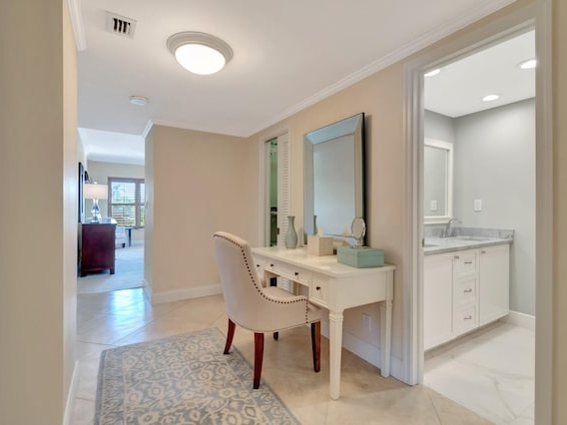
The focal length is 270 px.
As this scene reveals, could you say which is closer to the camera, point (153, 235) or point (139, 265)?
point (153, 235)

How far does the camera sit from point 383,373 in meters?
1.91

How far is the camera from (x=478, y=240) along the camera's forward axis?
2.84 m

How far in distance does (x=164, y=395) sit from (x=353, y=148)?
215 centimetres

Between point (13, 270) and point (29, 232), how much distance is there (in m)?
0.16

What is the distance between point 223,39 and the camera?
180 centimetres

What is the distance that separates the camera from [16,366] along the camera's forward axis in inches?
44.5

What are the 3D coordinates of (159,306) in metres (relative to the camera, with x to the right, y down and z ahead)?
(-1.49, 1.13, 3.28)

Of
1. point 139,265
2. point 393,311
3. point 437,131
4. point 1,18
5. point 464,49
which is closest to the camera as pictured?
point 1,18

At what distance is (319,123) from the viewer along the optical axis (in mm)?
2649

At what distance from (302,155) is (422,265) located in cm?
155

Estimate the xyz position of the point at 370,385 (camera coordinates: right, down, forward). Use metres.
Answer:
(0.57, 1.14, 1.81)

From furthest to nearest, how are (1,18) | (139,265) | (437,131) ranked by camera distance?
1. (139,265)
2. (437,131)
3. (1,18)

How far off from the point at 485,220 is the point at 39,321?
148 inches

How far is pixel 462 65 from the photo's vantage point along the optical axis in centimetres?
212

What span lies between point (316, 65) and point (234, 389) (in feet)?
7.73

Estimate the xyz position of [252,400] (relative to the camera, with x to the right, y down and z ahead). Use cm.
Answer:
(-19, 113, 164)

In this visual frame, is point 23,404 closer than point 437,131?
Yes

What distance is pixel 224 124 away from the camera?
3.64 m

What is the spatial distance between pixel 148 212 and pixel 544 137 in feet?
12.9

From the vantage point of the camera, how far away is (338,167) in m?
2.36

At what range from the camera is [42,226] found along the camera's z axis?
118 cm
